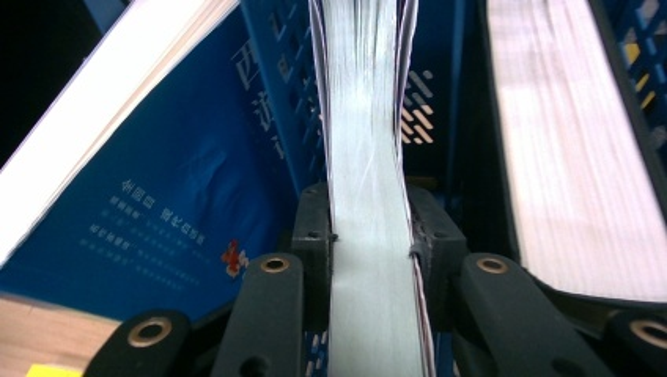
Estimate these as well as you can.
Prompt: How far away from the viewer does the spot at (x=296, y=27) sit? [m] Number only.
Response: 0.18

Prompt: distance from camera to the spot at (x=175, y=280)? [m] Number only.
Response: 0.16

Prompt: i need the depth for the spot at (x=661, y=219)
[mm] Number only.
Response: 93

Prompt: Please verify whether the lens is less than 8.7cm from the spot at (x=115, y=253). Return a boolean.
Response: false

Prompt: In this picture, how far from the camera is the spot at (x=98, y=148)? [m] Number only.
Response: 0.12

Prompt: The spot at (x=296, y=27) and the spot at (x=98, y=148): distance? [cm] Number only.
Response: 11

